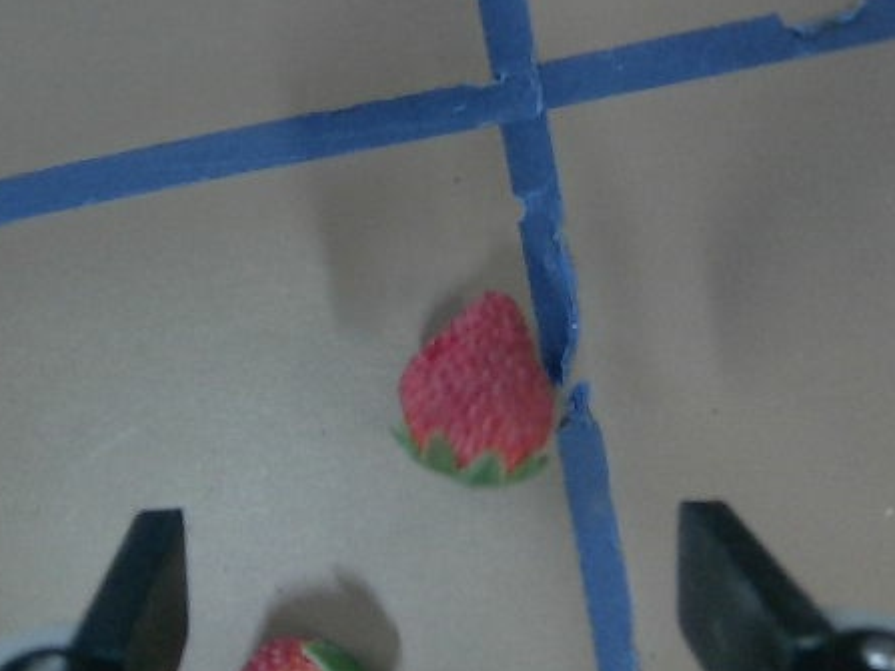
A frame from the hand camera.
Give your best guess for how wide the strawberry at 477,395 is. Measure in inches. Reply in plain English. The real width of the strawberry at 477,395 is roughly 1.3 inches.
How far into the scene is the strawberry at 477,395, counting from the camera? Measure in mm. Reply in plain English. Along the camera's viewing axis, the strawberry at 477,395 is 193 millimetres out.
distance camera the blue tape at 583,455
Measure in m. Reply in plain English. In this image, the depth of the blue tape at 583,455 is roughly 0.202 metres.
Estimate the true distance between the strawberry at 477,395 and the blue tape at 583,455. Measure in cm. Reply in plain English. The strawberry at 477,395 and the blue tape at 583,455 sit about 3.0 centimetres from each other.
